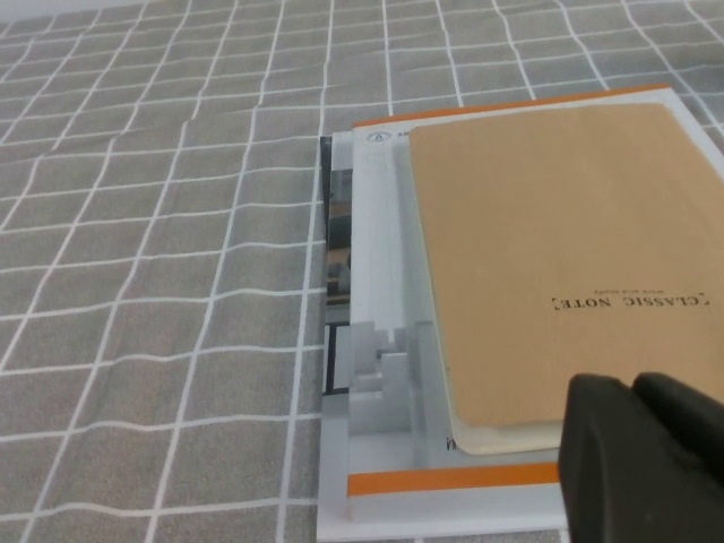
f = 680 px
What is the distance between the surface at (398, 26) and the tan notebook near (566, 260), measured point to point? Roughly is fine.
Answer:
approx. 37 cm
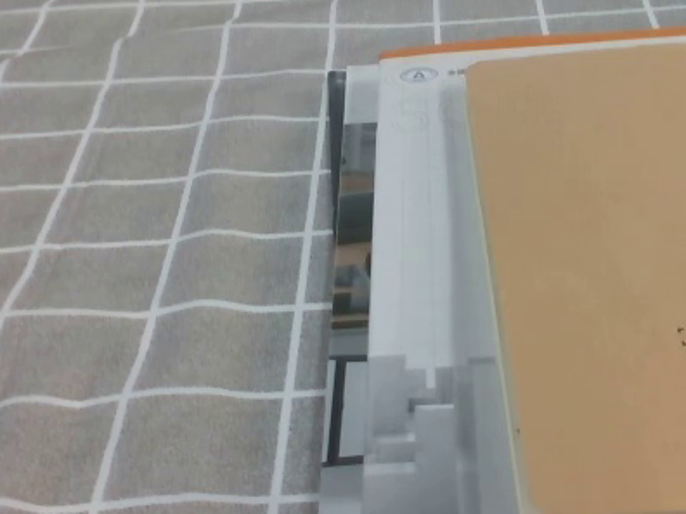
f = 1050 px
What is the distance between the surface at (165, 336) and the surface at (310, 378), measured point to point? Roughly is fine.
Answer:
approx. 5 cm
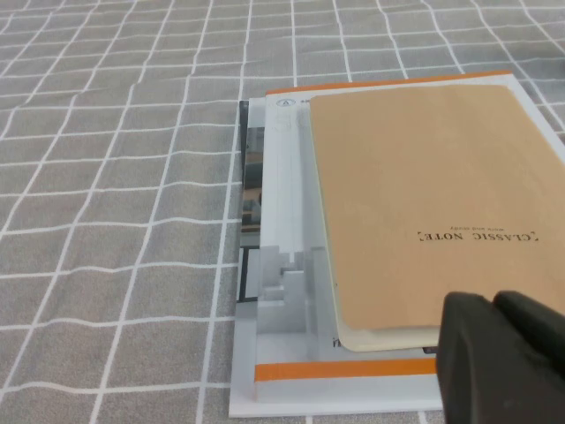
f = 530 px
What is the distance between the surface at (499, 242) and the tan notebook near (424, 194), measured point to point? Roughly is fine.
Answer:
approx. 5 cm
